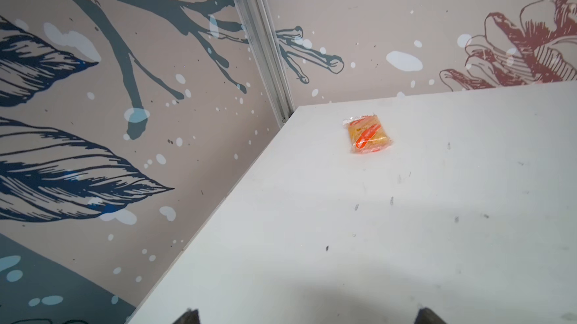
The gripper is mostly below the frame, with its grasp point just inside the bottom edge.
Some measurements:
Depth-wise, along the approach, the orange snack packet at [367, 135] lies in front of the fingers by 0.261 metres.
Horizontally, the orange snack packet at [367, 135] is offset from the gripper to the right.
